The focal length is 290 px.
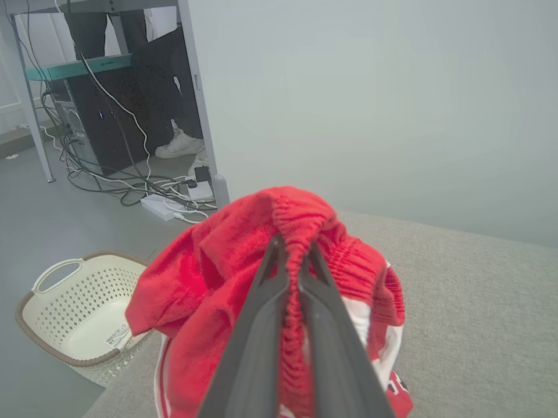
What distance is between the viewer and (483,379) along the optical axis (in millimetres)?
191

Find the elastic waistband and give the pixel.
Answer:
[298,212]

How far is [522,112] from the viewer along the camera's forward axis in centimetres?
48.0

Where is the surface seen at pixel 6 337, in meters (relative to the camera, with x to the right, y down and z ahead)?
(-0.703, 0.330, 0.734)

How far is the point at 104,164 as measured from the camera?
59.35 inches

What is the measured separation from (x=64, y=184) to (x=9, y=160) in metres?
0.727

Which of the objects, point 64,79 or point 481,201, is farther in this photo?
point 64,79

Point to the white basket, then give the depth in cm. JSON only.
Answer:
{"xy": [77, 301], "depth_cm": 72.0}

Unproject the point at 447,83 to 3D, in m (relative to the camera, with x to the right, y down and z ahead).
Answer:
(0.312, -0.234, 0.511)

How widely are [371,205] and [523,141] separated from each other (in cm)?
32.4

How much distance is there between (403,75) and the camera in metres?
0.538

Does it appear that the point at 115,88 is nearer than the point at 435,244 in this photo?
No

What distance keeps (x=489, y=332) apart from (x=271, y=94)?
24.13 inches

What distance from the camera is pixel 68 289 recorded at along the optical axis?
70.5 cm

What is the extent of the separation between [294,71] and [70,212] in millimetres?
1156

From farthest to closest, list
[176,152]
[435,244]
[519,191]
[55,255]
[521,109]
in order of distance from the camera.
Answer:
[176,152] → [55,255] → [519,191] → [521,109] → [435,244]

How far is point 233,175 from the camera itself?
2.760 ft

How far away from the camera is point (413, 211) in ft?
2.163

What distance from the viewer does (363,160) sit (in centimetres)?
65.4
